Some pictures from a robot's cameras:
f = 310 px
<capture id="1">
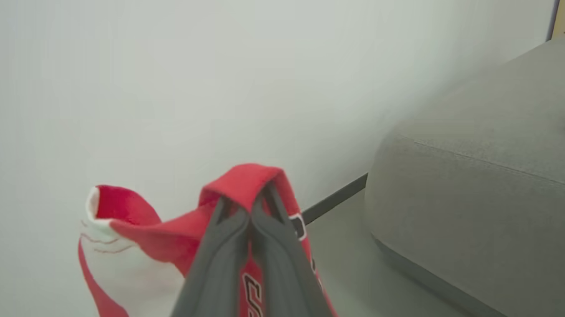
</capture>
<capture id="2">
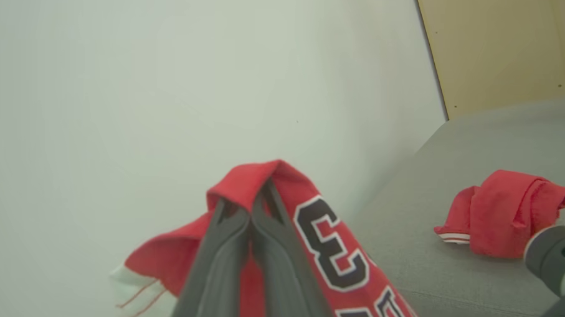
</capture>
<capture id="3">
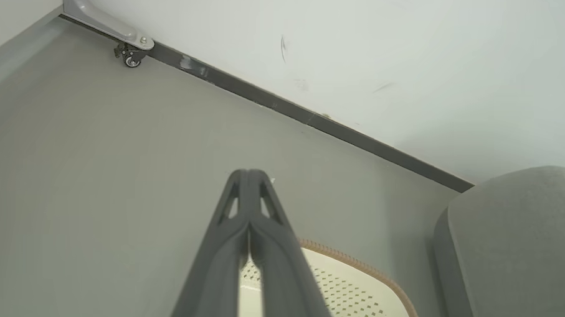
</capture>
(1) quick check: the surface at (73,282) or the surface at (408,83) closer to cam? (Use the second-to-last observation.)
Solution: The surface at (73,282).
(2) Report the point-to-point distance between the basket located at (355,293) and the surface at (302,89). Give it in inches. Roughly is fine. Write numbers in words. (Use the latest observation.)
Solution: Eighteen inches.
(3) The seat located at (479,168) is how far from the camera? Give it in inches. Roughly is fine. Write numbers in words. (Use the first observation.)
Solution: Eighteen inches.
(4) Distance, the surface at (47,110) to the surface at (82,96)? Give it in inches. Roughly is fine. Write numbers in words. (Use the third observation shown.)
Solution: Three inches.
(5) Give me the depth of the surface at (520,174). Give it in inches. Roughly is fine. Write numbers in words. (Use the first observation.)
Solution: Sixteen inches.
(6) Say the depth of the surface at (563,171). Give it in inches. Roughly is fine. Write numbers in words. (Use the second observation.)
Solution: Twenty-seven inches.
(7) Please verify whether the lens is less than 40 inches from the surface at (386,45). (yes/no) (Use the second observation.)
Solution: No.
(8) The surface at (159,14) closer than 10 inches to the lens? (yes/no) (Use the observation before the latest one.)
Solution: No.
